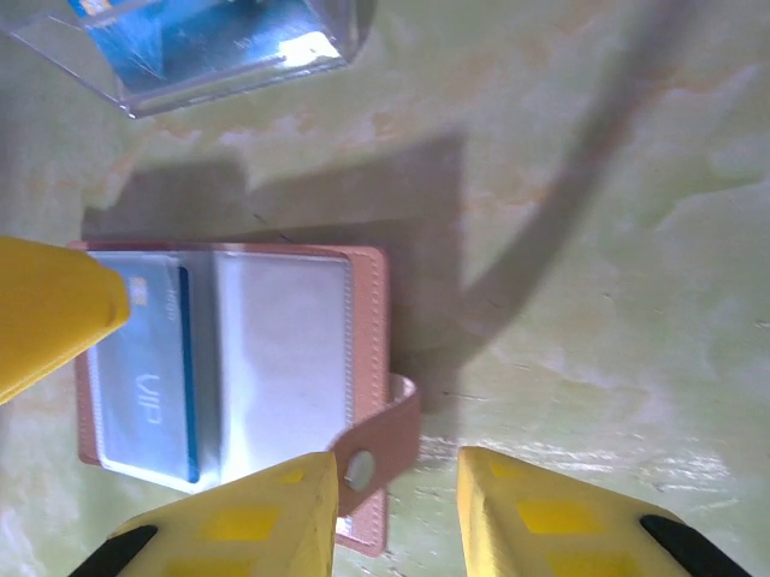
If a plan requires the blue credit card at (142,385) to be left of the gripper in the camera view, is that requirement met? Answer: yes
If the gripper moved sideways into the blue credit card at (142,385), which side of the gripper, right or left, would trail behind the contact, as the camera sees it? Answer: right
